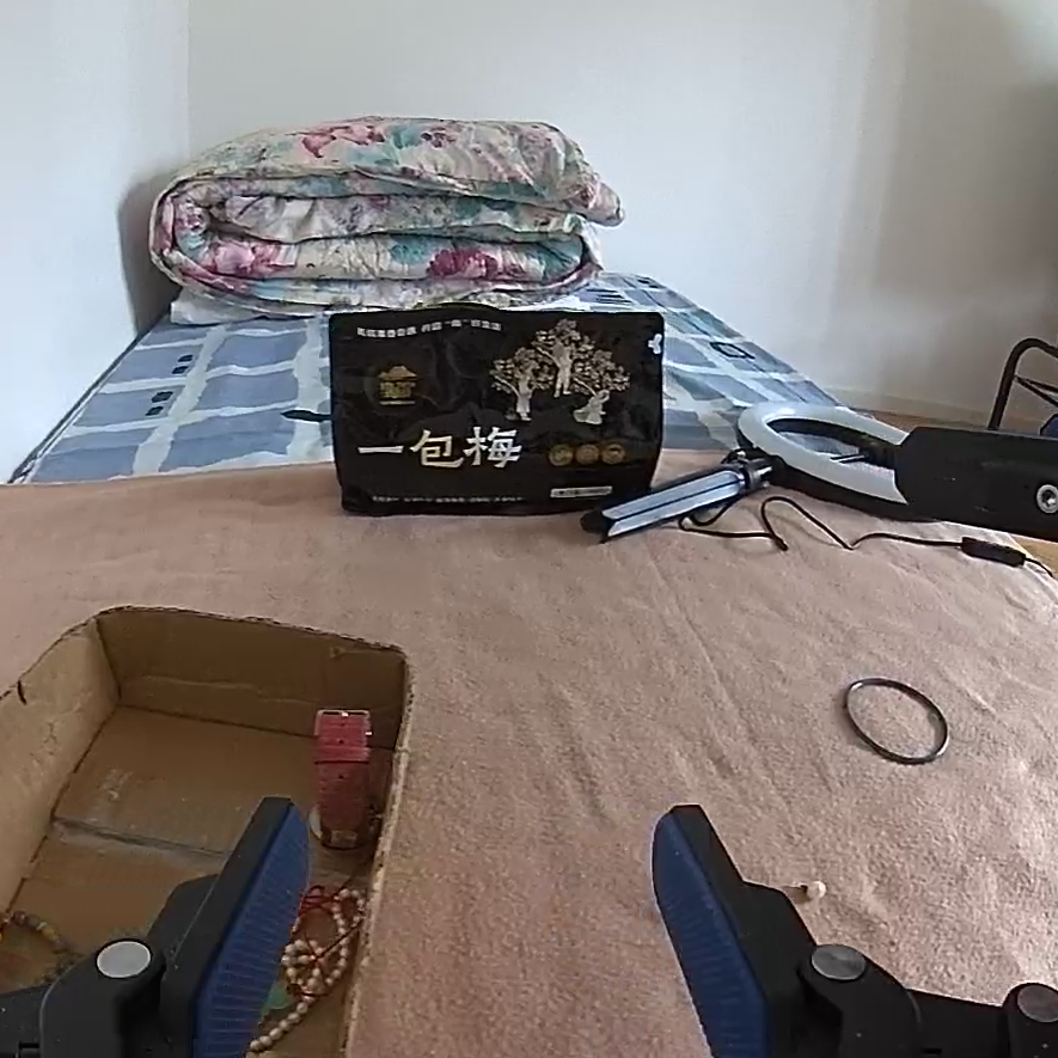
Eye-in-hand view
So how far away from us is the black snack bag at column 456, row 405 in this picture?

49.6 cm

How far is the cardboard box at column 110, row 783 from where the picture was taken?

30.9 cm

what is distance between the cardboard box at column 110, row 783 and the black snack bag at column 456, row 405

33.3 cm

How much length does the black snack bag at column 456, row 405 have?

23.4 cm

